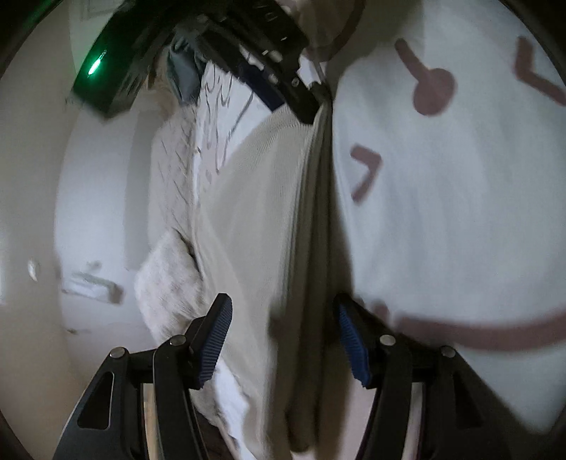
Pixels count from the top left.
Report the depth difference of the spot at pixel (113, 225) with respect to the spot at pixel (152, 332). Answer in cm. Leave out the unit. 37.8
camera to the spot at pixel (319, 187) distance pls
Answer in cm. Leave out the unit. 11.0
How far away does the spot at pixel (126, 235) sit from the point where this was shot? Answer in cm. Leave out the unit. 108.0
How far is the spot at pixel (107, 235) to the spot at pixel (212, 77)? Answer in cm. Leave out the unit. 111.2
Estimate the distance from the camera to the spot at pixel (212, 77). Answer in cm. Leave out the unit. 47.4
